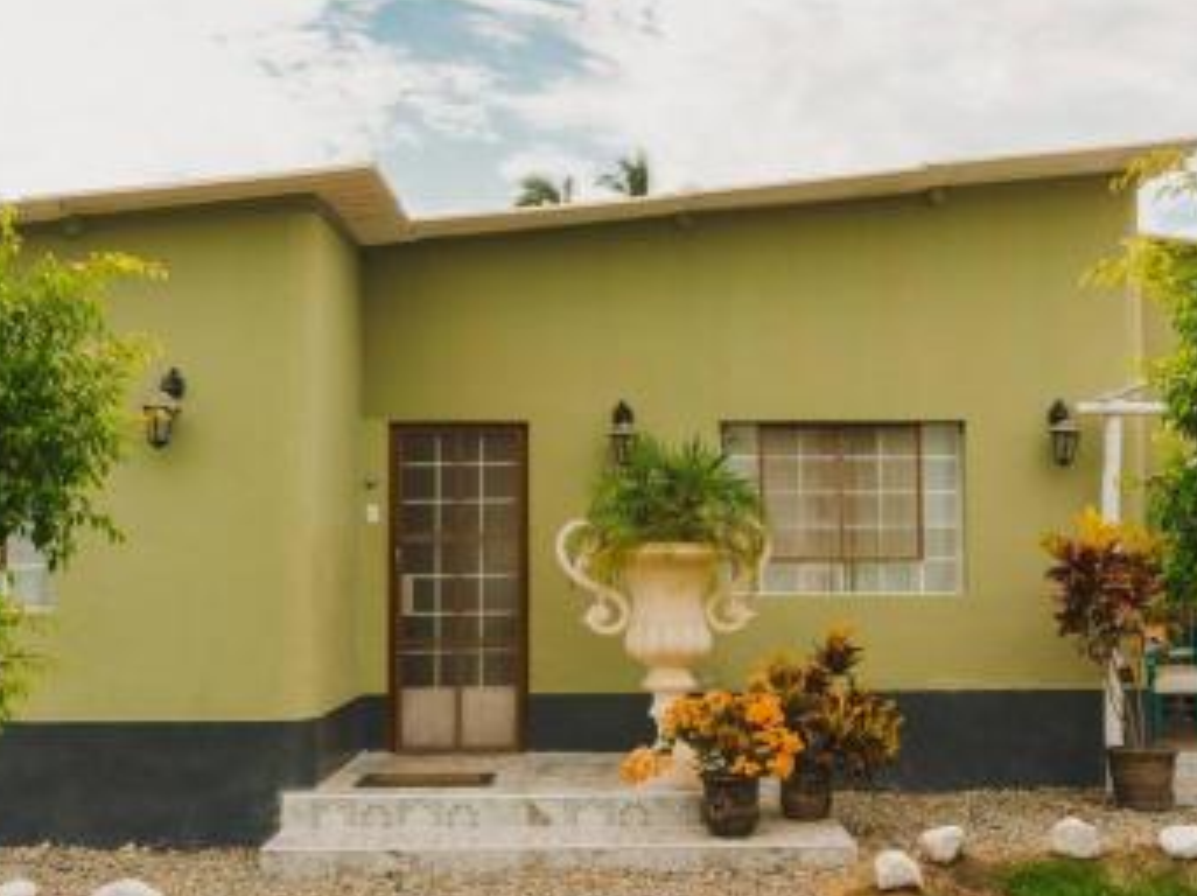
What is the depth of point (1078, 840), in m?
6.98
